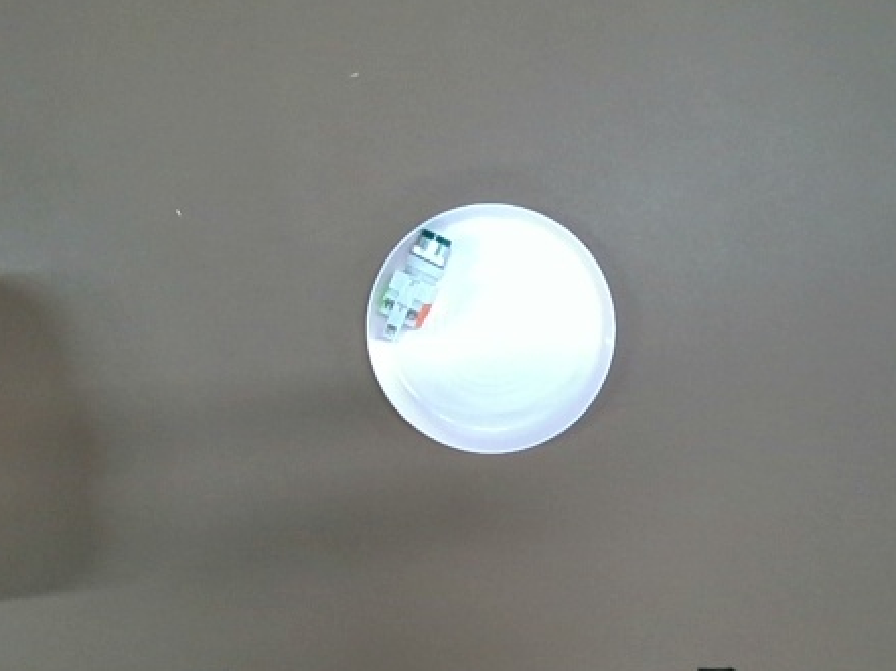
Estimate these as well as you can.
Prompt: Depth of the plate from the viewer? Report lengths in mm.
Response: 596 millimetres

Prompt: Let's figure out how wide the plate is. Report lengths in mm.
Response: 183 millimetres

